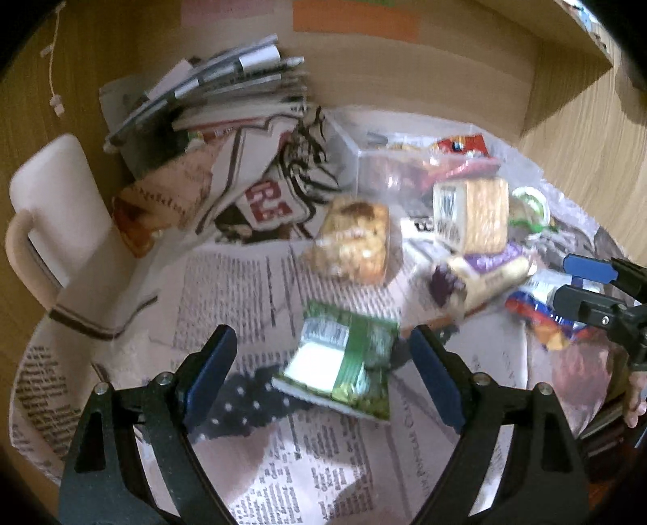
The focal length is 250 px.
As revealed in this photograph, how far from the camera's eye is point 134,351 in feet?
0.40

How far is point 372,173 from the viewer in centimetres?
19.0

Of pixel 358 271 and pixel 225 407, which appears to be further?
pixel 358 271

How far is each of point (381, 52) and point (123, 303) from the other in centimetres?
48.0

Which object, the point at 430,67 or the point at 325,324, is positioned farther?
the point at 430,67

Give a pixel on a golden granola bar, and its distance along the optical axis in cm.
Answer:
(355,242), 15.7 cm

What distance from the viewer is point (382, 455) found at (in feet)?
0.31

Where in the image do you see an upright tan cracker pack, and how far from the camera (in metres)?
[472,214], 0.145 metres

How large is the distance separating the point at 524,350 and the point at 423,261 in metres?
0.11

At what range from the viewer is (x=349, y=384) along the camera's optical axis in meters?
0.10

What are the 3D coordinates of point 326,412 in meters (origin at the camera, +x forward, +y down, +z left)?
(0.110, 0.078, -0.002)

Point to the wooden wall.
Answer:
(444, 68)

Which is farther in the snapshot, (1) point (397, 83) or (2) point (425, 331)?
(1) point (397, 83)

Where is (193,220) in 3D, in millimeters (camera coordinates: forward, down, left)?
(229, -41, 134)

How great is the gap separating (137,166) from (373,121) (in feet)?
1.28

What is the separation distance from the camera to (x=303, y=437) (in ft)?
0.33

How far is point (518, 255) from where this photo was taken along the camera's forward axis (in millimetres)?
163

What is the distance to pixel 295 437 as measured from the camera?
0.10 metres

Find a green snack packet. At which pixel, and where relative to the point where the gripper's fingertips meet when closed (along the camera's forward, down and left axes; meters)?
(344, 366), offset (-0.033, 0.010, -0.009)

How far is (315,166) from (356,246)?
0.19 m

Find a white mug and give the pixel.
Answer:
(56, 218)

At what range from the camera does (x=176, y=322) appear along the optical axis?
141 millimetres
